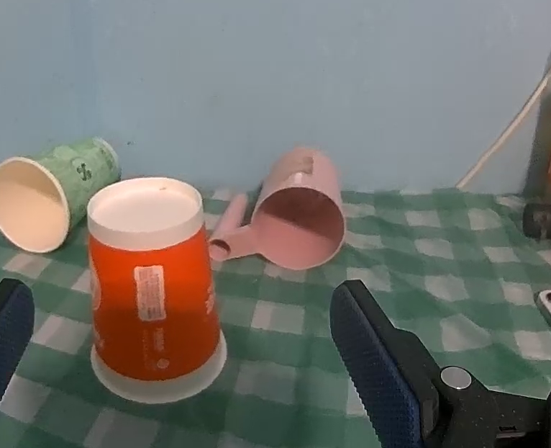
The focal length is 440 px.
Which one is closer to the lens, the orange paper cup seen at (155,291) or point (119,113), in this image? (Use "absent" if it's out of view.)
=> The orange paper cup seen at (155,291).
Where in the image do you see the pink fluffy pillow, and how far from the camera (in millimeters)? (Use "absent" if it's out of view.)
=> absent
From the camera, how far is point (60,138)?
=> 453 millimeters.
